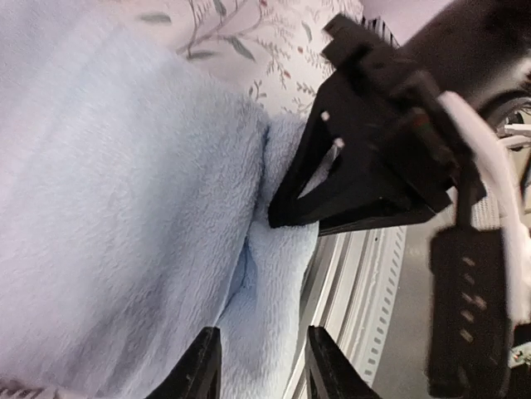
<question>Are you pointing at the light blue towel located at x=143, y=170 closely enough that the miss is under 0.04 m?</question>
<answer>No</answer>
<question>Along the gripper's forward direction, how far do the fingertips have left to the light blue towel?</question>
<answer>Still 0.049 m.</answer>
